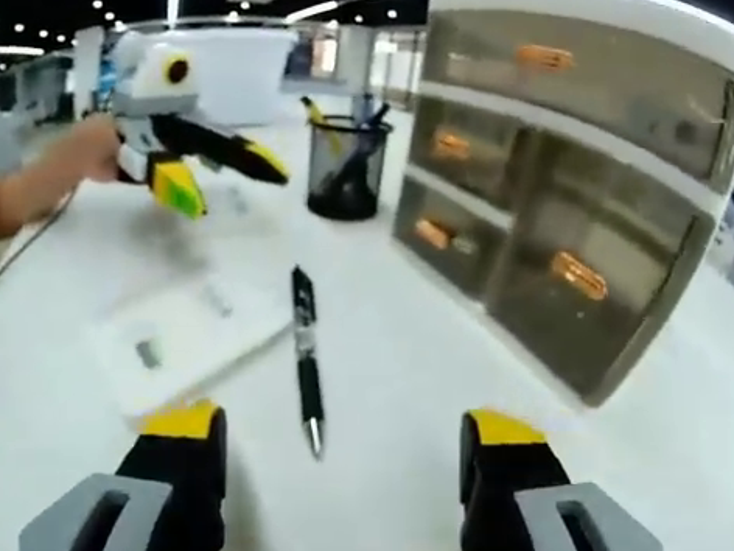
Question: does the pen cup seen at 347,165 exceed 45 cm in distance from the camera
Return a boolean.
Answer: False

Question: Now find how far the pen cup seen at 347,165 is from point 619,379. Roughly is fine. Answer in a sentence.
Answer: That's roughly 29 cm.

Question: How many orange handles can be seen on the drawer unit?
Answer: Four

Question: Range to point 619,379? Roughly is fine. Answer in a sentence.
Answer: Its depth is about 14 cm.

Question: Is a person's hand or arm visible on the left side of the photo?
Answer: Yes

Question: What is the distance between the camera and point 406,430? Roughly is fine. Tell me briefly.
Answer: About 15 cm.

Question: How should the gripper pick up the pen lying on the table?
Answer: Close the jaws gently across its middle

